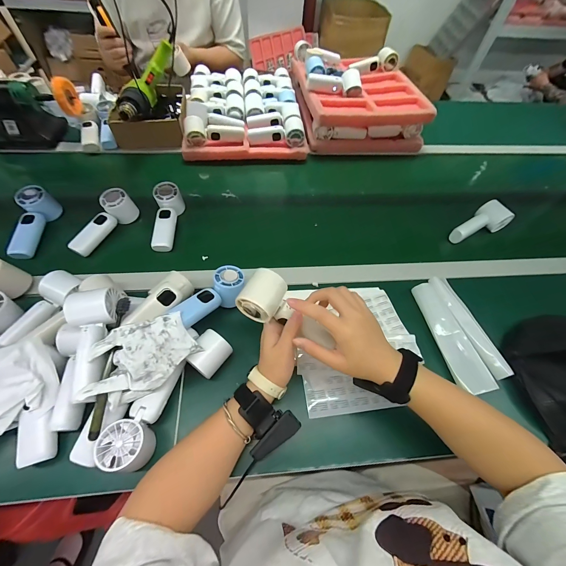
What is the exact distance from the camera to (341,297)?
0.327 meters

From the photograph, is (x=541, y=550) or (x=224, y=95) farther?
(x=224, y=95)

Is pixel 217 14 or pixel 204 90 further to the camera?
pixel 217 14

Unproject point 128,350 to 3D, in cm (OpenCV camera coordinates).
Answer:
(-20.8, 9.2, 35.3)

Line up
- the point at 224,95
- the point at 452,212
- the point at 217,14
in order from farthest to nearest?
the point at 217,14 → the point at 224,95 → the point at 452,212

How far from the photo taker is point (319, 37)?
182.7cm

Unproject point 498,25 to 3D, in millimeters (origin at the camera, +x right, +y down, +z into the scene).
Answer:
(1394, -1666, 1687)

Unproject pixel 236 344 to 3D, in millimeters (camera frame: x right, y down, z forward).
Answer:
(-77, 102, 431)

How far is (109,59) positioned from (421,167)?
994mm

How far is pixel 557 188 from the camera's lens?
0.708 metres

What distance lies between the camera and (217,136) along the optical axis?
686 millimetres

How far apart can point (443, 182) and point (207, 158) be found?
2.405 feet

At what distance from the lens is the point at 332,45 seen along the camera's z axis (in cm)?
172.8

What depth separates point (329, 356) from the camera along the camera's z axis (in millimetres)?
321

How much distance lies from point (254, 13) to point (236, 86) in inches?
59.80

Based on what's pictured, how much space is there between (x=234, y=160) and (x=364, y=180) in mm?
408

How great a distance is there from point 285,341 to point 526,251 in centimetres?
93.4

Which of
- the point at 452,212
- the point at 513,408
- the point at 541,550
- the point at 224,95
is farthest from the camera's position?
the point at 224,95

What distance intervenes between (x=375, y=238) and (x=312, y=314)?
450 mm

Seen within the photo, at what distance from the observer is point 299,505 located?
379mm

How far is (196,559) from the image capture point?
0.875 ft

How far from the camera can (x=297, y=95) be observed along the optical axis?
828 mm
